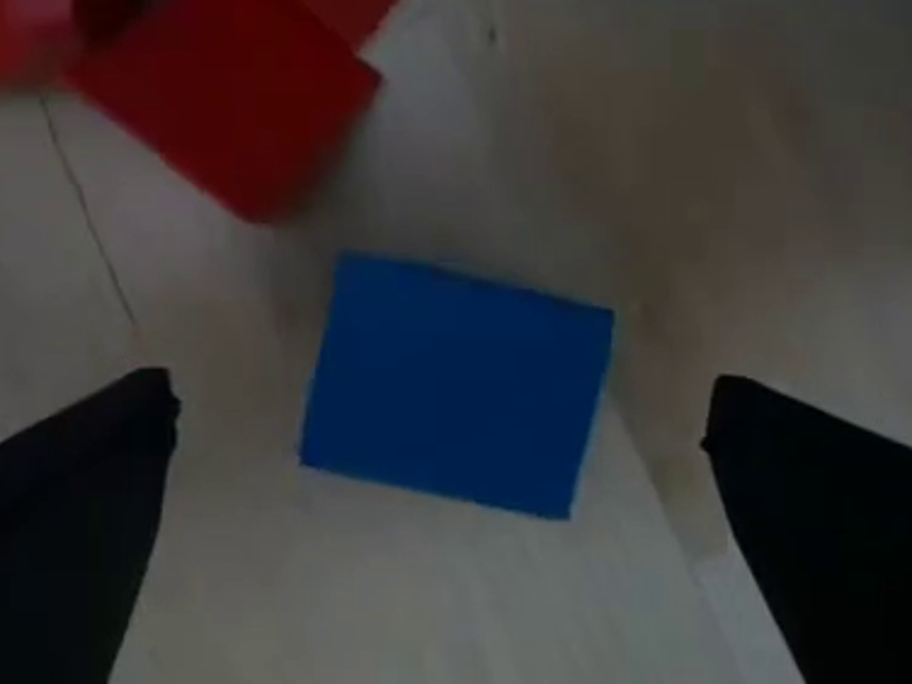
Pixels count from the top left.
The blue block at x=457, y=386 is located 0.5 cm from the end effector's fingertips.
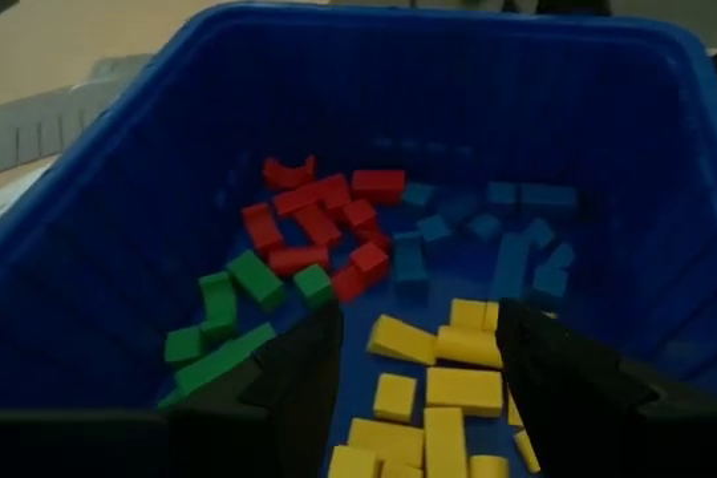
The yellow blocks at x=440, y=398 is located 26.2 cm from the end effector's fingertips.
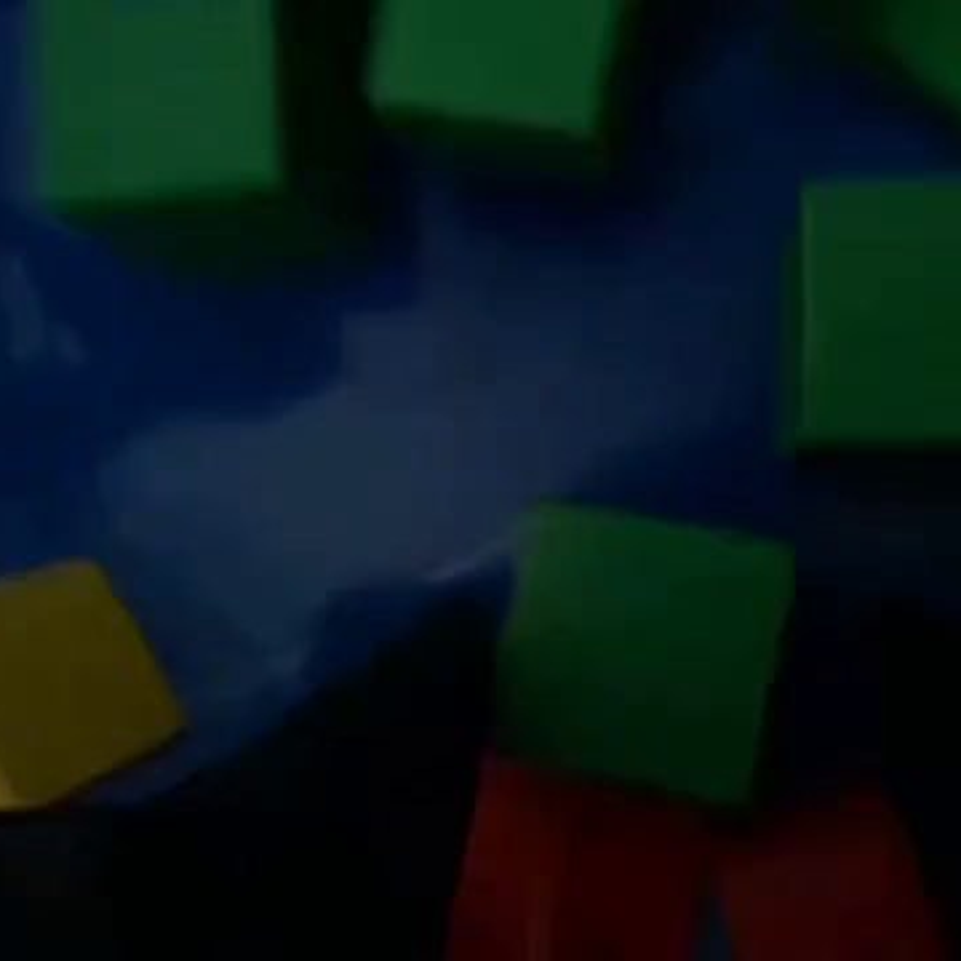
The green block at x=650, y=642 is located 0.6 cm from the end effector's fingertips.
